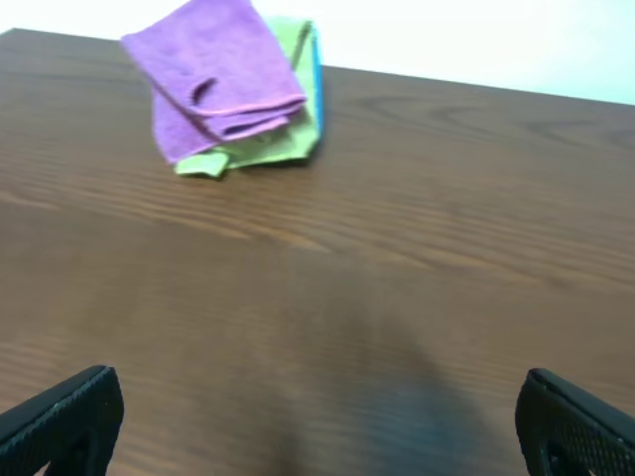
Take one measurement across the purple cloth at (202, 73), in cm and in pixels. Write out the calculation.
Real size ≈ 11.0 cm
Edge pixels: (151, 92), (279, 47)
Size in the image = √((279 - 151)² + (92 - 47)²) = 136 px
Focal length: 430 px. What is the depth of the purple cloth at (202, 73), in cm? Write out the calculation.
Depth = focal length × real size / size in the image = 430 × 11.0 / 136 = 34.8 cm
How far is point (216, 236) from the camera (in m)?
0.333
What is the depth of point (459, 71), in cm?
58.1
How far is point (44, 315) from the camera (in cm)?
27.2
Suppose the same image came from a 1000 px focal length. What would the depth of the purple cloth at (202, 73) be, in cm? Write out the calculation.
Depth = focal length × real size / size in the image = 1000 × 11.0 / 136 = 80.9 cm
